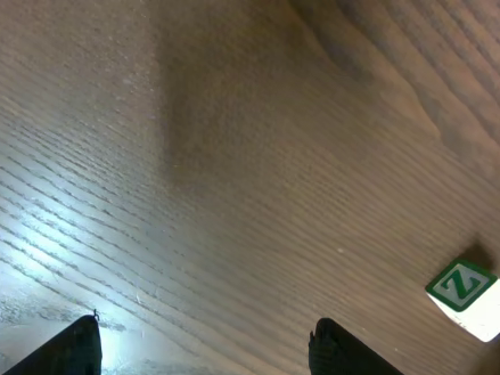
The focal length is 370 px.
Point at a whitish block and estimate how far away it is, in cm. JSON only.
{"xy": [468, 292], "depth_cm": 21.1}
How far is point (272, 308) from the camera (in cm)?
22.0
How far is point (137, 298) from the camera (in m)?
0.205
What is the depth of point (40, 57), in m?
0.169
